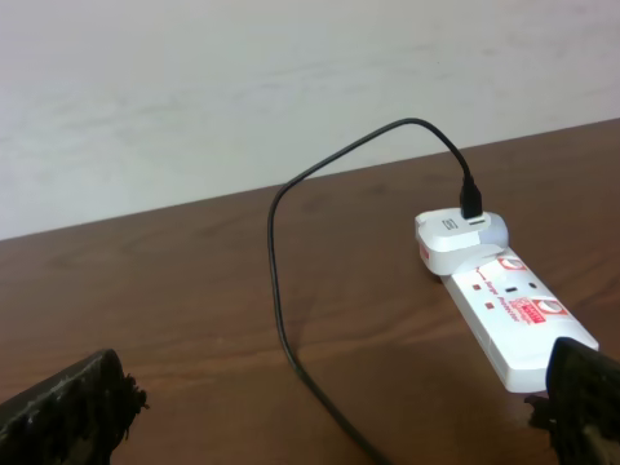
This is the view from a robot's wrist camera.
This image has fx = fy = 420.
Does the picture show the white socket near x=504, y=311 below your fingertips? No.
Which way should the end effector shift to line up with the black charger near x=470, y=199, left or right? Right for the black charger near x=470, y=199.
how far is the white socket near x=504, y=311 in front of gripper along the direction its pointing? Roughly 17.9 cm ahead of the tips.
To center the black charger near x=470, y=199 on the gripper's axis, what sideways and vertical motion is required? Go 11.8 cm right and 4.9 cm down.
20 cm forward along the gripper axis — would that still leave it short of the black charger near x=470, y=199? yes
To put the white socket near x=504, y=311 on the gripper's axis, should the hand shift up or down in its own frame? The gripper should go down.
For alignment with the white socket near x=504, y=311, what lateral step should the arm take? 12.8 cm right or so.
